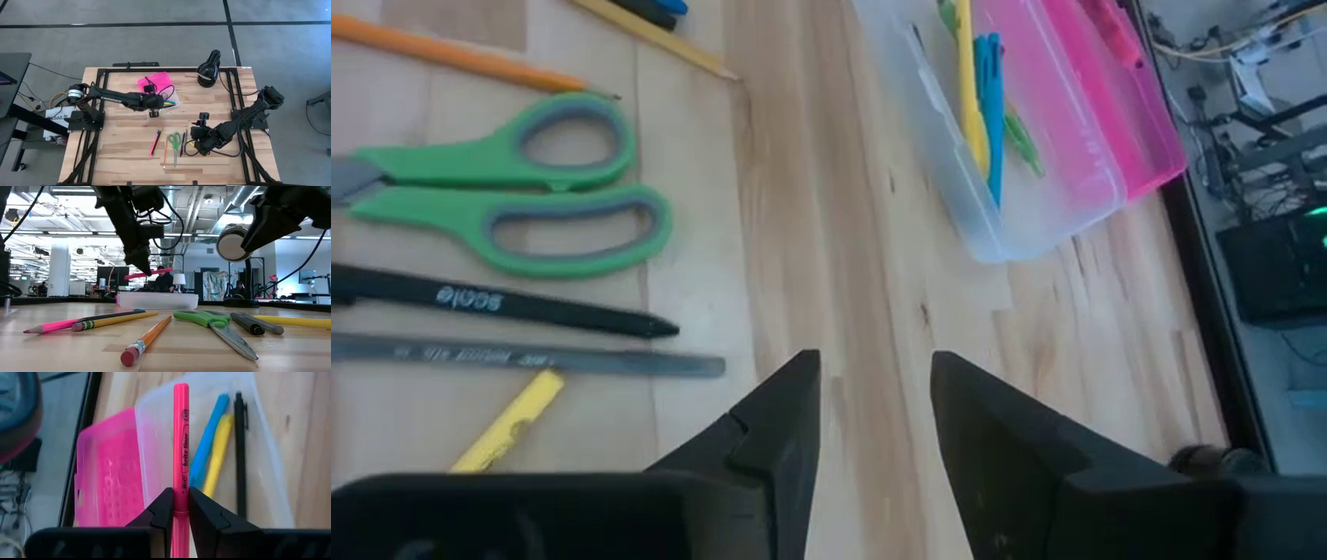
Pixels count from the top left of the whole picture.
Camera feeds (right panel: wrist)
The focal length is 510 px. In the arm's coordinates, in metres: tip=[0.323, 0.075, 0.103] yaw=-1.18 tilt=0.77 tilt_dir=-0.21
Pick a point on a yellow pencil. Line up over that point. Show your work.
Yellow pencil: at (509, 421)
Spot straight below the gripper: (713, 390)
Gap right in the image ≈ -0.072 m
Gap up in the image ≈ -0.012 m
Image right, in the arm's axes = (cos(yaw), sin(yaw)) = (cos(-1.18), sin(-1.18)) = (0.381, -0.925)
Image up, in the arm's axes = (-sin(yaw), cos(yaw)) = (0.925, 0.381)
Move = gap right × image right + gap up × image up = -0.072 × (0.381, -0.925) + (-0.012) × (0.925, 0.381) = (-0.039, 0.062) m
New position = tip + move = (0.323, 0.075) + (-0.039, 0.062) = (0.284, 0.137) m
Distance to move = √((-0.039)² + 0.062²) = 0.073 m
Lined up already (within 0.02 m)? 0.073 ≥ 0.02, so no
